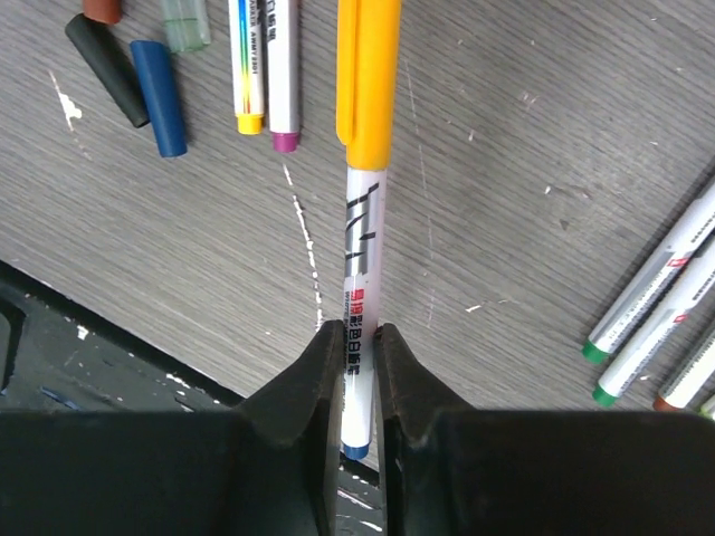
estimated 3D distance, the pen at (361, 257) to the spot at pixel (430, 217) - 72 millimeters
the pen at (361, 257) z-depth - 128 millimeters
the spot at pixel (430, 217) z-depth - 191 millimeters
nearer of the spot at pixel (274, 418) and the spot at pixel (5, 137) - the spot at pixel (274, 418)
z offset the spot at pixel (196, 321) from the spot at pixel (416, 27) - 79 millimeters
point-to-point distance the spot at pixel (274, 418)–the spot at pixel (416, 27) - 140 millimeters
